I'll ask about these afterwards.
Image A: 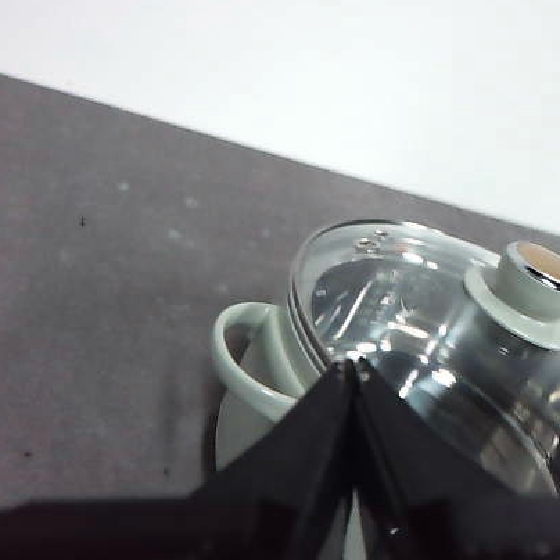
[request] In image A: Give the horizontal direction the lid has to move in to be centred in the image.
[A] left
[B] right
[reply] A
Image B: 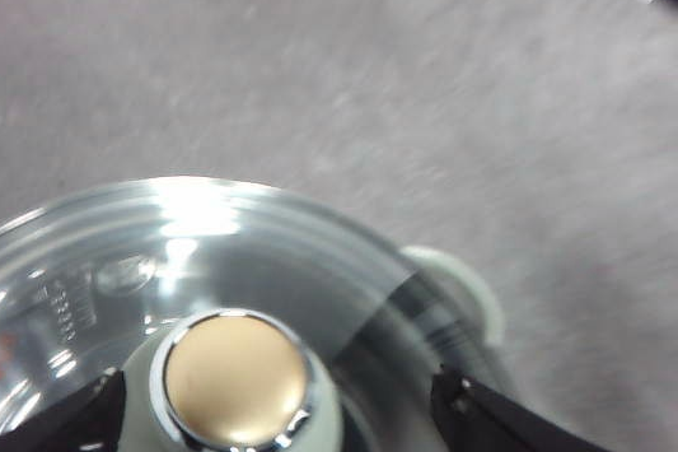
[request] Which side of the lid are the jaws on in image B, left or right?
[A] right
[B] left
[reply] A
